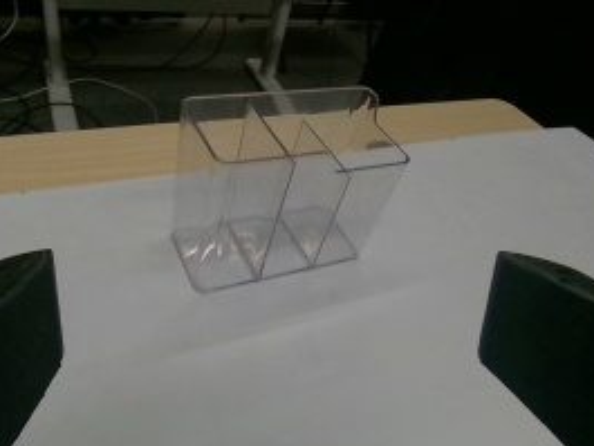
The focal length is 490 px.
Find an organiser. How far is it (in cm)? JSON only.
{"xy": [281, 191], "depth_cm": 26.1}
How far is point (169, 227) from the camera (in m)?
0.341
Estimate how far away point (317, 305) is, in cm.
31.5
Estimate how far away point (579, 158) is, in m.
0.508
